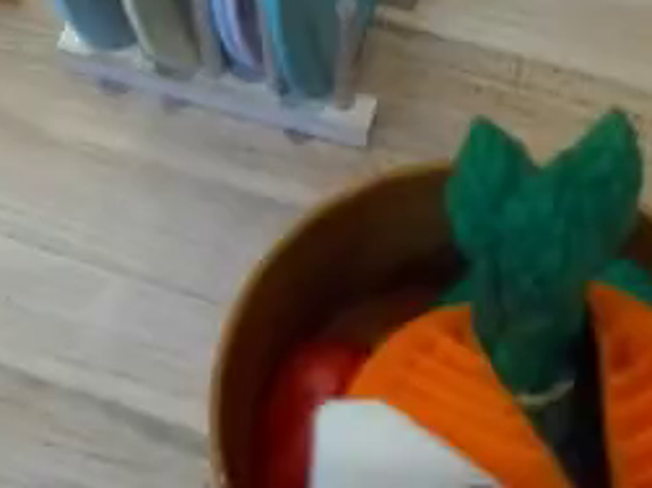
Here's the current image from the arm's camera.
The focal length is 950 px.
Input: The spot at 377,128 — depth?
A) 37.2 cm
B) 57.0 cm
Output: A)
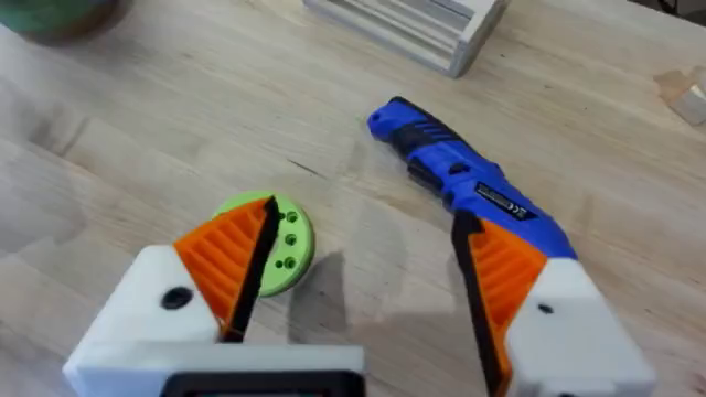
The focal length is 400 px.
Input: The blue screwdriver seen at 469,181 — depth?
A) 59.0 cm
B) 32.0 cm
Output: B)
